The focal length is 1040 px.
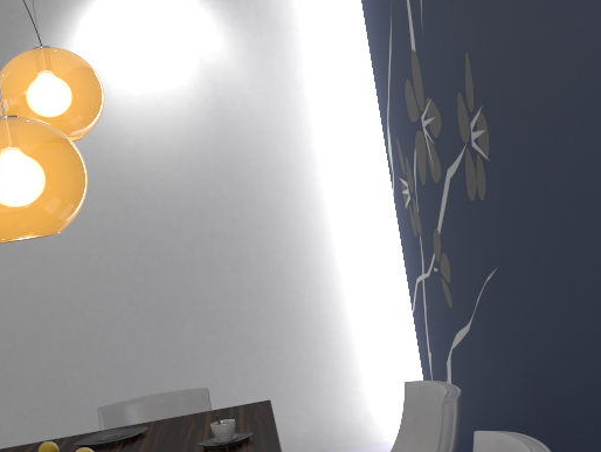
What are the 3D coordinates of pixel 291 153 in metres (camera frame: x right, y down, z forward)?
(-0.05, -0.45, 6.60)

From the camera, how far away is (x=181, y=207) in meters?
6.55

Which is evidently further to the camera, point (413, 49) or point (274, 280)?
point (274, 280)

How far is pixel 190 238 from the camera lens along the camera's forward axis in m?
6.55

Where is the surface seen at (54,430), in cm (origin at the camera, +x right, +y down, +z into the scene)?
(-153, 127, 648)

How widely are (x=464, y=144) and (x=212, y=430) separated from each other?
5.39 feet

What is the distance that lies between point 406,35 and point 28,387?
3.23 metres

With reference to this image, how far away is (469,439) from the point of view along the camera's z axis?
204 inches

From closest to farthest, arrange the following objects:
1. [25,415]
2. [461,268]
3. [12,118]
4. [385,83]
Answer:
1. [12,118]
2. [461,268]
3. [385,83]
4. [25,415]

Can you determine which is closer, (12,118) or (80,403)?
(12,118)

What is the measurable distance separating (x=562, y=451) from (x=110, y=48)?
410 cm

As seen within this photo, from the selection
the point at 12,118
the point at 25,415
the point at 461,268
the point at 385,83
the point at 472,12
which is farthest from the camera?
the point at 25,415

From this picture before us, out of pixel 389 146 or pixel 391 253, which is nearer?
pixel 389 146

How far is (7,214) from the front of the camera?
252cm

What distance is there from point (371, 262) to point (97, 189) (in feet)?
5.83

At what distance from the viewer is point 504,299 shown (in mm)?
4014

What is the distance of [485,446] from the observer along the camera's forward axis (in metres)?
2.81

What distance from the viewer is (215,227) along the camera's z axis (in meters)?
6.56

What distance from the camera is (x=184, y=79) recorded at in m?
6.56

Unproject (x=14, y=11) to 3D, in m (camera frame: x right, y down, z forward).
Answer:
(-1.76, -1.32, 6.50)

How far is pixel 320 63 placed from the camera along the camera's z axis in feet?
21.7

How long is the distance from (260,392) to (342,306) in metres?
0.76

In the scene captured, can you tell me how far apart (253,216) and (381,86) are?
1190mm
